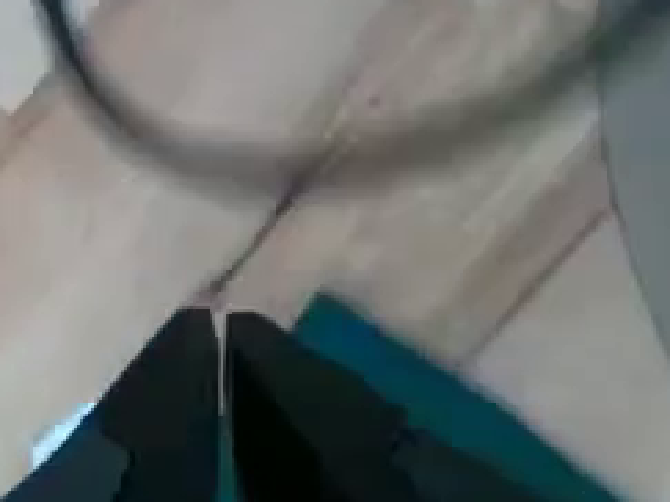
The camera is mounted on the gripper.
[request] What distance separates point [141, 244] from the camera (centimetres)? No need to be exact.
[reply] 26
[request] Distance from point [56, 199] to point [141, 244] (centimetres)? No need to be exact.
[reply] 3
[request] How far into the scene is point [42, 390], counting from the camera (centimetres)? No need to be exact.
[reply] 27
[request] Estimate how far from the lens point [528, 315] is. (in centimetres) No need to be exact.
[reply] 27
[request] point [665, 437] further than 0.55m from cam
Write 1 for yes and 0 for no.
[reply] 0
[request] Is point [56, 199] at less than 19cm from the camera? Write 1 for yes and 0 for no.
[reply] 0
